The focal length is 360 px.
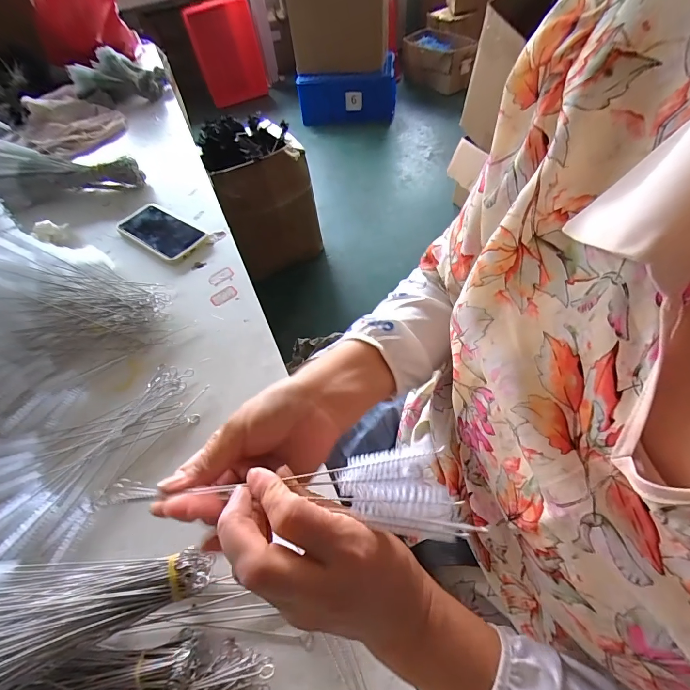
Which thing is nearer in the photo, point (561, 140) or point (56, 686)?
point (561, 140)

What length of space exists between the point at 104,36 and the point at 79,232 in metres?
0.93

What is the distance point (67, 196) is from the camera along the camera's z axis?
685 millimetres

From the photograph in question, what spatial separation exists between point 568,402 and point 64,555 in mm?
411

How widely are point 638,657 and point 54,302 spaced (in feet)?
1.99

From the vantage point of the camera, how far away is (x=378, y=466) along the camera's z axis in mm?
213

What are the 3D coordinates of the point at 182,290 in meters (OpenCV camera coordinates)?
(-0.231, -0.078, 0.514)

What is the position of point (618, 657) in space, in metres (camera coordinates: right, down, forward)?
(0.137, 0.157, 0.182)

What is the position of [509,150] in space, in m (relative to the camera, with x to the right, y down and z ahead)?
(0.104, -0.123, 0.229)

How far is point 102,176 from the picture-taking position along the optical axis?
2.171ft

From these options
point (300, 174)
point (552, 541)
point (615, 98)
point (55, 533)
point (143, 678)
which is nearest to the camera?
point (615, 98)

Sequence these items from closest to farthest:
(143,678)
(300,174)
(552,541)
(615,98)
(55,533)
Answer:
(615,98)
(552,541)
(143,678)
(55,533)
(300,174)

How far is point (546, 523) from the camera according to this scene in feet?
0.65

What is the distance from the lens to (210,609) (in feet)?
0.95

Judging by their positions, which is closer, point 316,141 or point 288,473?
point 288,473

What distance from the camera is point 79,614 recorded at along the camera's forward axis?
252mm

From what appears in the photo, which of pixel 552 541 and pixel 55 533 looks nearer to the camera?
pixel 552 541

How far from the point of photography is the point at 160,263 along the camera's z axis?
1.814 feet

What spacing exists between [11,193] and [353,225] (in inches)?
53.55

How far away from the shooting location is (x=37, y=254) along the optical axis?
46.1cm

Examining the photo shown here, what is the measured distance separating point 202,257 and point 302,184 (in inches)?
34.17

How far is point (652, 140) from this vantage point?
0.16 metres

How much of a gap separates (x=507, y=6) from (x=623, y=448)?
1360 millimetres
